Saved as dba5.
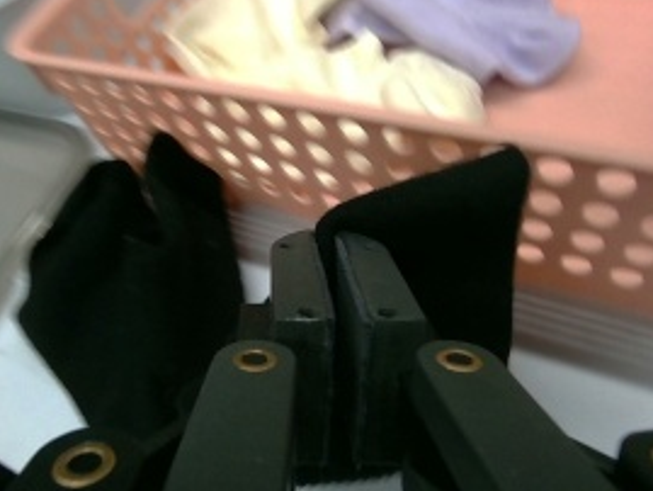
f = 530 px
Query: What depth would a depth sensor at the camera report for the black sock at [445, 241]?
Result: ~0.126 m.
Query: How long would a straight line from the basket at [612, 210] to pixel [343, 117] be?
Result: ~0.081 m.
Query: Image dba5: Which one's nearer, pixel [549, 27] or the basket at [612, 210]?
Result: The basket at [612, 210].
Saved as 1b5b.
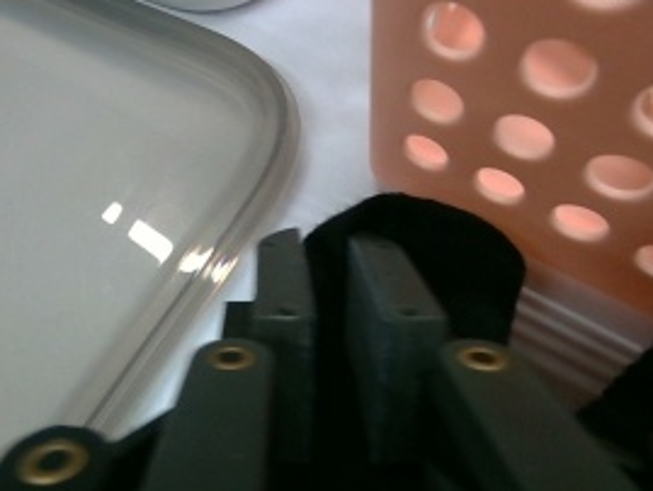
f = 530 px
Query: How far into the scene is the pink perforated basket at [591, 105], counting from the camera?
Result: ~0.074 m.
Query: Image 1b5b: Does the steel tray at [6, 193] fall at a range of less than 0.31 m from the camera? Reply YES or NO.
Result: YES.
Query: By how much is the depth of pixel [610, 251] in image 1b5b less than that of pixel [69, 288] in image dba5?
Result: 0.125 m.
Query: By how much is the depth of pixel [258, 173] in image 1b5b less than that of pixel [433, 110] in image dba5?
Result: 0.104 m.
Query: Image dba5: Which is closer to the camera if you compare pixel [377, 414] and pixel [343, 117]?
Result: Pixel [377, 414].
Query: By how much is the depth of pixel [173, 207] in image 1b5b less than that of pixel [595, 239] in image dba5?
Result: 0.046 m.
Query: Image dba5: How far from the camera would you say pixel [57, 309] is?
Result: ~0.221 m.
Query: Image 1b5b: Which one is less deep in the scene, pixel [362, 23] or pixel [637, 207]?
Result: Pixel [637, 207].
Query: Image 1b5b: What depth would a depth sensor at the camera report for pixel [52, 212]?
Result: ~0.124 m.
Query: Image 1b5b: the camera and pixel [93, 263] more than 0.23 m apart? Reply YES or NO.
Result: NO.
